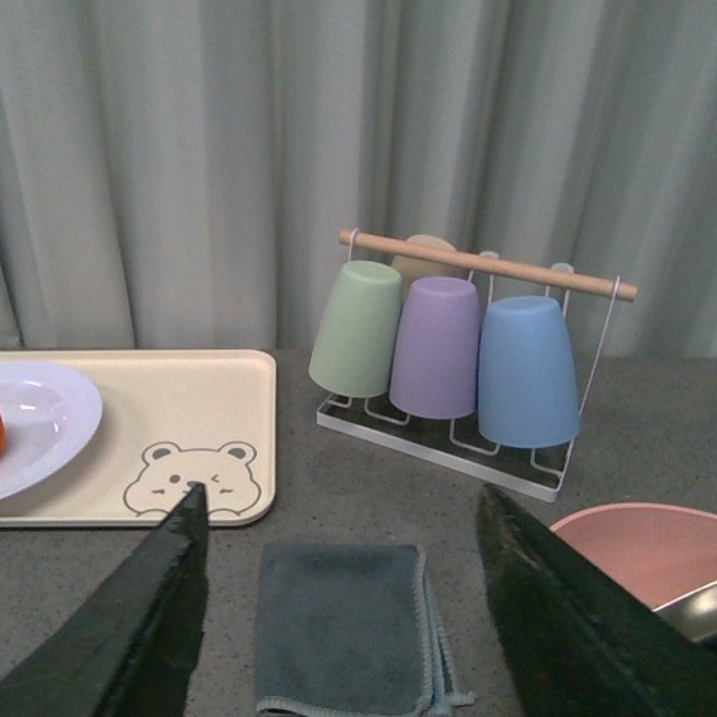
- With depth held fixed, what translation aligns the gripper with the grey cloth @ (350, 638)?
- right: 0.035 meters, then down: 0.274 meters
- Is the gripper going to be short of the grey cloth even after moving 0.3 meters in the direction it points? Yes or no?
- no
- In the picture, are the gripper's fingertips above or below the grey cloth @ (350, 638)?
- above
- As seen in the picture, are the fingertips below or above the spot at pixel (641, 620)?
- above
